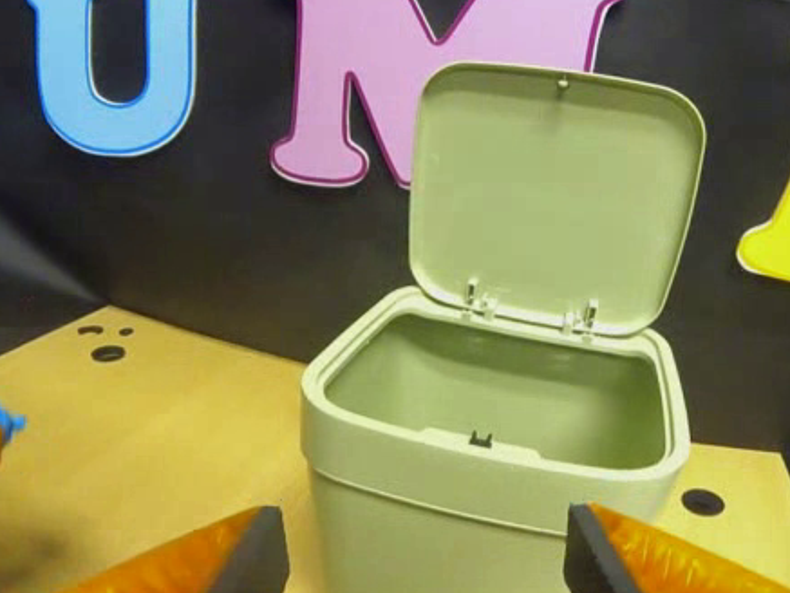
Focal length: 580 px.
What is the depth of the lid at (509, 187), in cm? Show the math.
Real size ≈ 18.8 cm
Endpoints: (412, 171), (688, 219)
Size in the image = √((688 − 412)² + (219 − 171)²) = 280 px
Distance from the camera = focal length × real size ÷ size in the image = 580 × 18.8 ÷ 280 = 38.9 cm
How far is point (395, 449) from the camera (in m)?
0.250
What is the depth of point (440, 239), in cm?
40.6
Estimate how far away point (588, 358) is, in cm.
40.4
